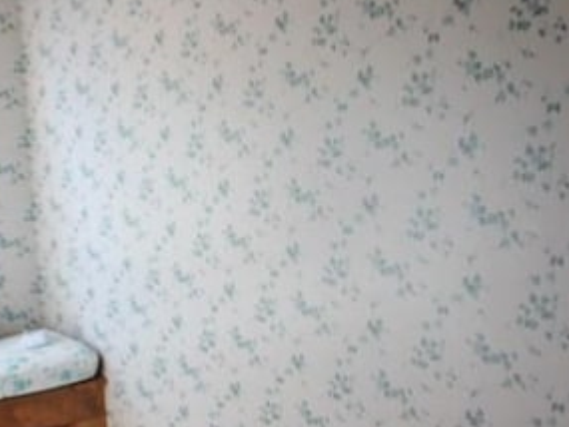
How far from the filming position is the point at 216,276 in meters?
2.60

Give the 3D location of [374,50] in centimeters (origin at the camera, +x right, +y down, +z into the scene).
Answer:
(17, -31, 201)

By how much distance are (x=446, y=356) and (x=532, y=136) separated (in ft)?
1.50

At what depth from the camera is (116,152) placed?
2977 mm

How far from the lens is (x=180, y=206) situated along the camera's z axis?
271 cm

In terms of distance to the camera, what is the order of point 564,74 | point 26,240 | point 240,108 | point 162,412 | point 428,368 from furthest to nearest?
point 26,240 → point 162,412 → point 240,108 → point 428,368 → point 564,74

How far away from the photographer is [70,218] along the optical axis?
331 centimetres

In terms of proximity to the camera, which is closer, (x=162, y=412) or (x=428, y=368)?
(x=428, y=368)

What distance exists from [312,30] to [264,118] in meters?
0.27

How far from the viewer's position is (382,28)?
198 centimetres

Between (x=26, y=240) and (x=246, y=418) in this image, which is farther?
(x=26, y=240)

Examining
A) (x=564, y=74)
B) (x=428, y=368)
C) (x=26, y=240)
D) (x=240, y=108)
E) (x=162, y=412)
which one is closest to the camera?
(x=564, y=74)

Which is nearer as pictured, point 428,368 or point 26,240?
point 428,368

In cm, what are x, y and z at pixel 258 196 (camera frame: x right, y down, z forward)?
(-6, -4, 241)

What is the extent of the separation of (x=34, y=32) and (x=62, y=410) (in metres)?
1.19

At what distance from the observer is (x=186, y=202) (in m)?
2.68

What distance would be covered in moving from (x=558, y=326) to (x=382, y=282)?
18.0 inches

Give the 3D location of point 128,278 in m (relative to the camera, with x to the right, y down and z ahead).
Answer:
(-0.44, 0.18, 3.00)

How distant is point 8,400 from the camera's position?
305 cm

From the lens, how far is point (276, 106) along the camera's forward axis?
2.31m

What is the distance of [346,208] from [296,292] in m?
0.28

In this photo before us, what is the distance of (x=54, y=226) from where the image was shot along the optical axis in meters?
3.41

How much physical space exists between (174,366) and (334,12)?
1152mm
